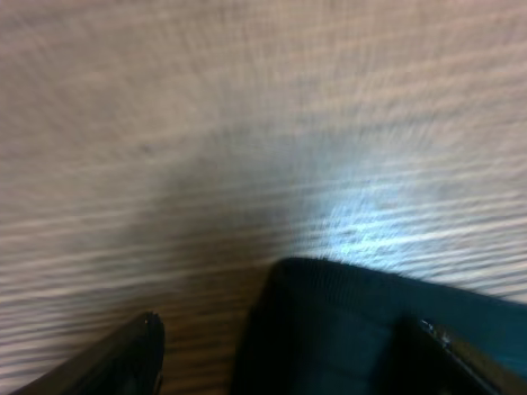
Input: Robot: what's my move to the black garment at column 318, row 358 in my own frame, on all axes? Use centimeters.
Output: right 0.8 cm / down 0.7 cm / back 0.2 cm
